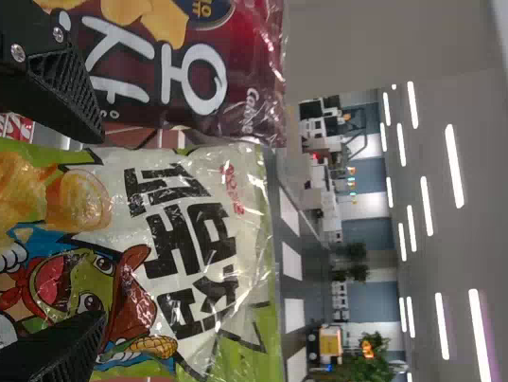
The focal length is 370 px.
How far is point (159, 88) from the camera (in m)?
0.26
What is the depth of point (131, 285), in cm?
19.3
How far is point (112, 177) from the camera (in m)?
0.21
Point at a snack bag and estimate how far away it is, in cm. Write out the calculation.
Position in the image: (153, 237)
Opposite edges: (106, 376), (118, 148)
Span in pixels = √((118 − 106)² + (376 − 148)²) = 228 px
Physical span ≈ 13.3 cm
Distance = focal length × physical span ÷ span in pixels = 370 × 13.3 ÷ 228 = 21.6 cm
